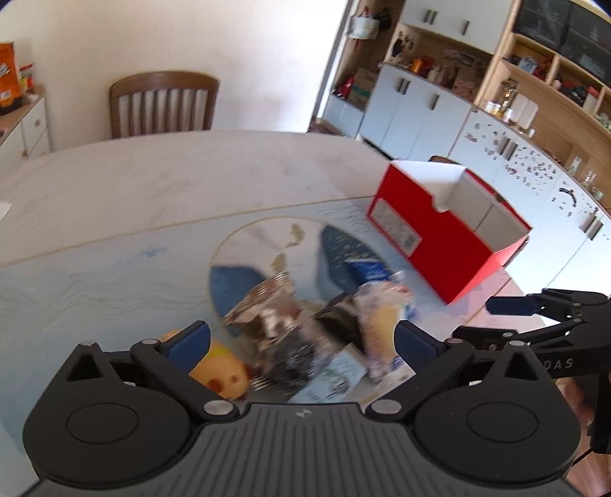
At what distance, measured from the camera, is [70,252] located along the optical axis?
256 millimetres

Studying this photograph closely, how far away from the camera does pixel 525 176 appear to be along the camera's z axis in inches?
57.36

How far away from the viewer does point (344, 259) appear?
0.375m

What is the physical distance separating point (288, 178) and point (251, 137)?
175 millimetres

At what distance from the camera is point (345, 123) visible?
281.4cm

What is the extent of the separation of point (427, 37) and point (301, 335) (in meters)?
3.021

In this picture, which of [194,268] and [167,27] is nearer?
[194,268]

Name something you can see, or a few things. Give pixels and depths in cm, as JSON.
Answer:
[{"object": "ball", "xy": [225, 367], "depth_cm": 18.8}, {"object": "blurred silver packet", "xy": [267, 306], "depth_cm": 23.7}]

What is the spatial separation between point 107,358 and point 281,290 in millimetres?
200

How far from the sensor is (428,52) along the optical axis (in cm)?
201.7

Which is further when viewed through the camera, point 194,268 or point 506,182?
point 506,182

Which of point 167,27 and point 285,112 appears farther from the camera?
point 285,112

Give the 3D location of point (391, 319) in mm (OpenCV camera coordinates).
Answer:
(77, 56, 237)

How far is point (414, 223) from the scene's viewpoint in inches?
15.21

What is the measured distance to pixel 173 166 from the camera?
42.9 centimetres

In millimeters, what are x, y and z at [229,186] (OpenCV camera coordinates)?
(-114, -108, 426)

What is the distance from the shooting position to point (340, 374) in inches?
8.70

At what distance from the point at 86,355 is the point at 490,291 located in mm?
535
